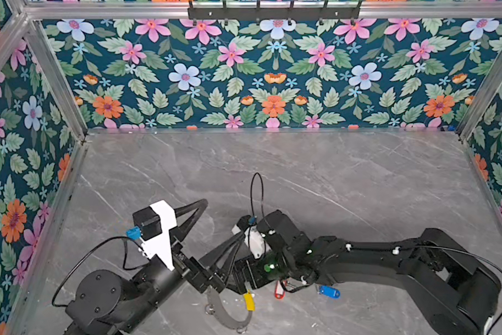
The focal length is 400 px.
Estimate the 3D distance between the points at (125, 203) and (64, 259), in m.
0.197
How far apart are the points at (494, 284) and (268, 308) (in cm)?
48.7
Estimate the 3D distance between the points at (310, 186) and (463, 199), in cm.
40.8
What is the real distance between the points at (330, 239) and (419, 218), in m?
0.429
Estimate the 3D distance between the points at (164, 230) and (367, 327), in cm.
56.5
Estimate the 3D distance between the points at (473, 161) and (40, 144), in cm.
124.8
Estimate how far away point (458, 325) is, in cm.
49.9
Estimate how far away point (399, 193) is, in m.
1.096
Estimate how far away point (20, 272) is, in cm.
97.2
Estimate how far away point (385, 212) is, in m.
1.050
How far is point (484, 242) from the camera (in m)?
1.010
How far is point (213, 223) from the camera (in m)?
1.034
